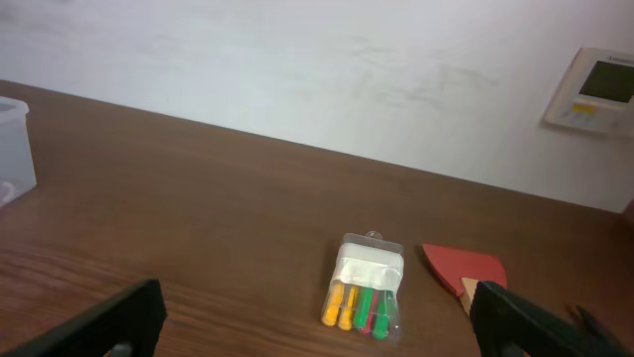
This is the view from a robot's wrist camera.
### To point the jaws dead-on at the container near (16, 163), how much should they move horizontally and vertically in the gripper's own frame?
Left 321 mm, down 57 mm.

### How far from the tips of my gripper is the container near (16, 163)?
407 mm.

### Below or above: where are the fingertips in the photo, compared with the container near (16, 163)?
Below.

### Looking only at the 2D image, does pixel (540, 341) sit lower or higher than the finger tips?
Lower.

